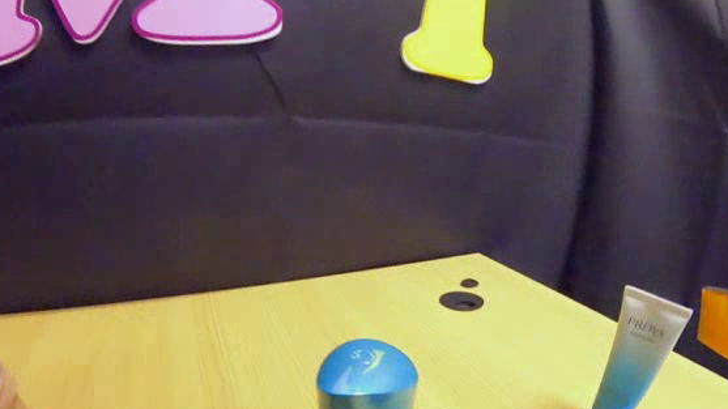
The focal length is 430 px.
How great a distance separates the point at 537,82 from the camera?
1.893ft

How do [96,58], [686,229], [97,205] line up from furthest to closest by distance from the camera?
[686,229]
[97,205]
[96,58]

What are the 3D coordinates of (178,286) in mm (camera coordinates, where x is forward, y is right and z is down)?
(463, -226, 109)

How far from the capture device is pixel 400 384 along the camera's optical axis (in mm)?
129

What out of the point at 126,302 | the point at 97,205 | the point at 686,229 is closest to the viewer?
the point at 97,205

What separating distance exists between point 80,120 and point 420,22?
39.7cm

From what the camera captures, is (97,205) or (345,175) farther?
(345,175)

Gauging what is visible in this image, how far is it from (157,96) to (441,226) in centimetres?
41.6

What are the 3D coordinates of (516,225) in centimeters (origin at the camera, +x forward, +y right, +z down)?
(64.4, 24.7, 3.3)

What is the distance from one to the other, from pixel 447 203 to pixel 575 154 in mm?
278

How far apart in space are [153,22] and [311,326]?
0.39 meters

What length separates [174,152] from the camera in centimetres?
39.8

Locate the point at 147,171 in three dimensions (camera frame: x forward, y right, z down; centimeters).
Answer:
(39.2, -22.3, -4.4)

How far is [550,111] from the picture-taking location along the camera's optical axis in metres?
0.60

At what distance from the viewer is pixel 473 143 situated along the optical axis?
0.56m

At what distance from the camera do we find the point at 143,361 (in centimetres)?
33.8

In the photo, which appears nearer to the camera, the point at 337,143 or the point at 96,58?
the point at 96,58

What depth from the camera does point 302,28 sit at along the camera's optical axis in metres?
0.41

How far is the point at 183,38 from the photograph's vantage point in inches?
14.12

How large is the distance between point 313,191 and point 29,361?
0.39 meters

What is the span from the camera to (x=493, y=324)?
42.9 cm

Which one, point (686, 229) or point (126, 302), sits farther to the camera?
point (686, 229)

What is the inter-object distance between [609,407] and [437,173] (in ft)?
1.28
